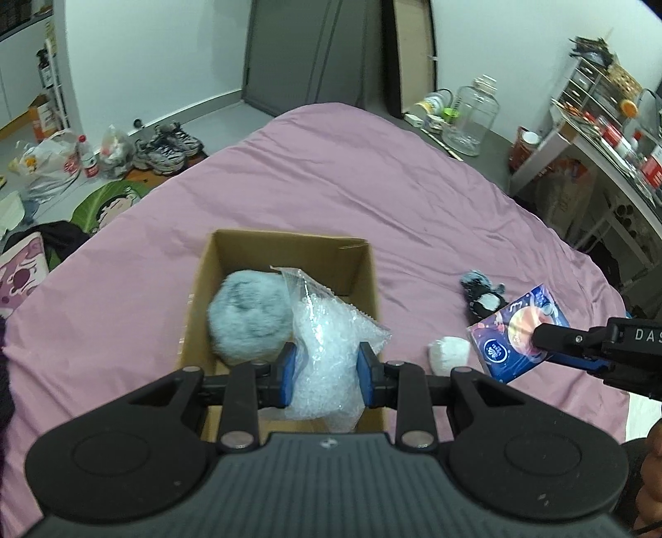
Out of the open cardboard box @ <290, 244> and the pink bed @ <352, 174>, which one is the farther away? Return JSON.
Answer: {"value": "pink bed"}
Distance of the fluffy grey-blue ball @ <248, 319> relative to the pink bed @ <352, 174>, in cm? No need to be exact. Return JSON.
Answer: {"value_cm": 33}
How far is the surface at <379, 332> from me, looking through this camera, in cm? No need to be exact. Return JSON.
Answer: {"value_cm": 14}
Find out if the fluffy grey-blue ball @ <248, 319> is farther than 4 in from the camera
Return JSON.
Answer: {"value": true}
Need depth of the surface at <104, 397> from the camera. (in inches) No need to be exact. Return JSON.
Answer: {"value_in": 9}
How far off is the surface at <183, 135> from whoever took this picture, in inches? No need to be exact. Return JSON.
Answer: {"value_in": 42}
